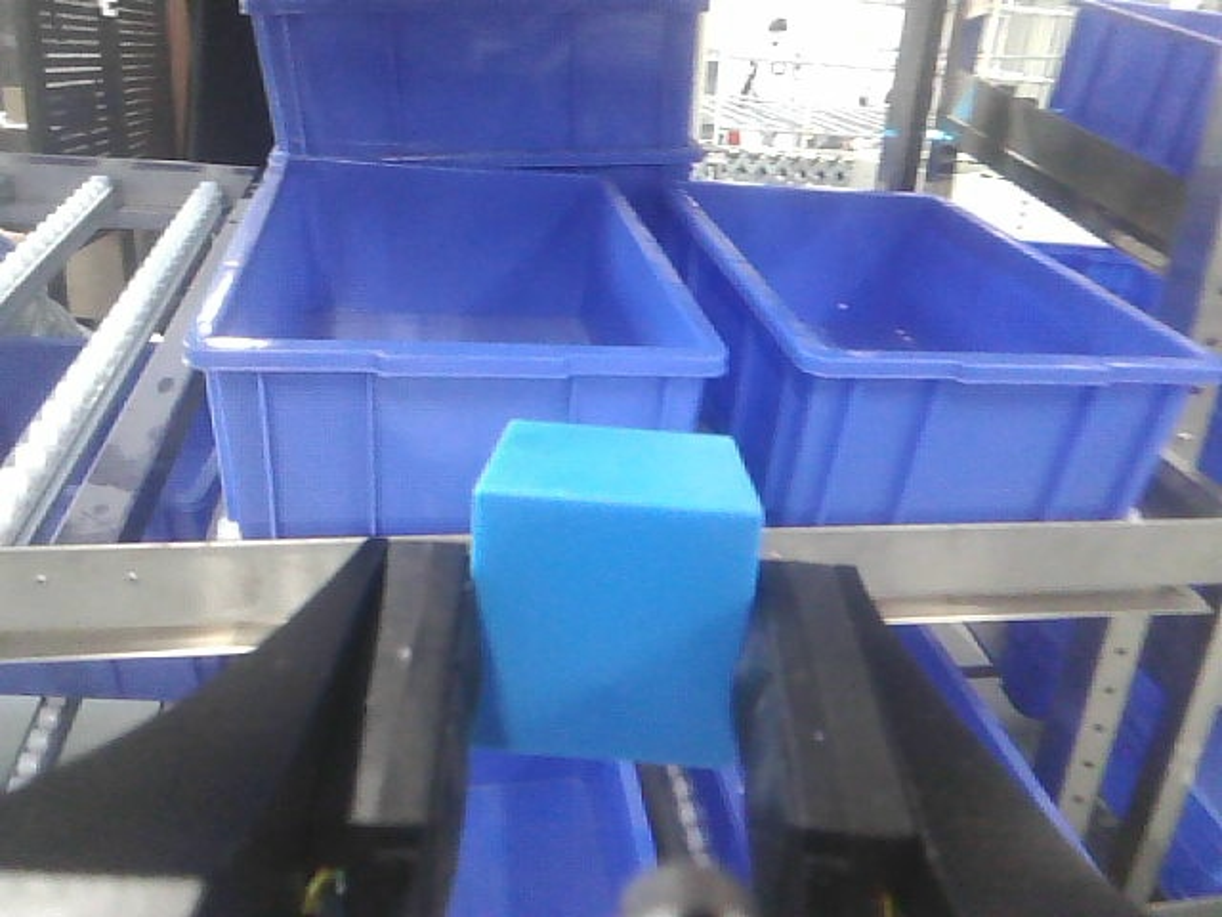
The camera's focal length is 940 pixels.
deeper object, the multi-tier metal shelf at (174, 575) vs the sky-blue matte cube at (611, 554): The multi-tier metal shelf
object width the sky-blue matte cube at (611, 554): 1.3 inches
